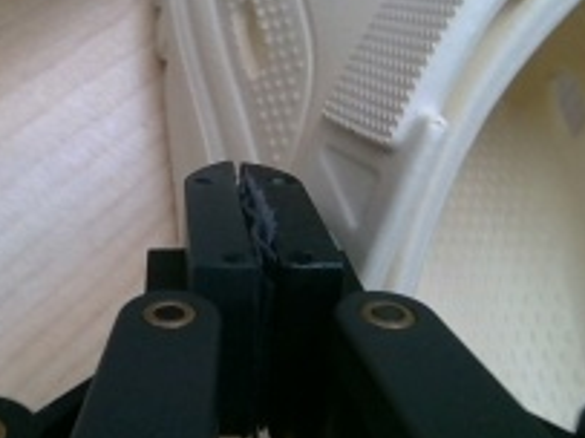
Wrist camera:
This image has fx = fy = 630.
<question>Between the spot at pixel <64, 148> and the spot at pixel <551, 90>, which is further from where the shot was taken?</question>
<answer>The spot at pixel <551, 90> is farther.</answer>
<question>Give the depth of the spot at pixel <329, 272> relative to the camera. (in mm)</question>
<answer>82 mm or so.</answer>
<question>Does the gap between the lens and the spot at pixel <514, 27> exceed 200 mm?</question>
<answer>No</answer>
<question>What's the camera depth reading for the spot at pixel <430, 41>, in mm?</question>
<answer>It's roughly 95 mm from the lens.</answer>
<question>Judging from the image, how far is the spot at pixel <64, 148> from the spot at pixel <491, 301>, in mm?</question>
<answer>Estimated: 122 mm.</answer>
<question>From where the camera sits, does the spot at pixel <491, 301> lie nearer than the spot at pixel <367, 214>?</question>
<answer>No</answer>
